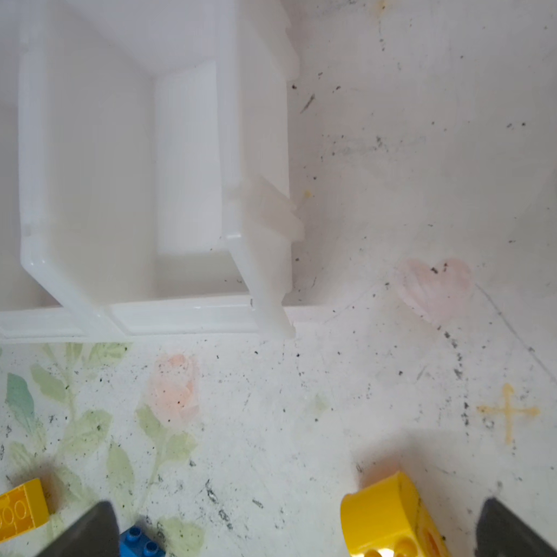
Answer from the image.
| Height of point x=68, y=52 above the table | 68 millimetres |
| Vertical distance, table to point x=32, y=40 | 80 millimetres |
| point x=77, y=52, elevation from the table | 63 millimetres |
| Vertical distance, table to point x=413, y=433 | 0 millimetres |
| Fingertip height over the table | 112 millimetres |
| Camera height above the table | 200 millimetres |
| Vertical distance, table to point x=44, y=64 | 80 millimetres |
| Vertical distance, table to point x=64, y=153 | 71 millimetres |
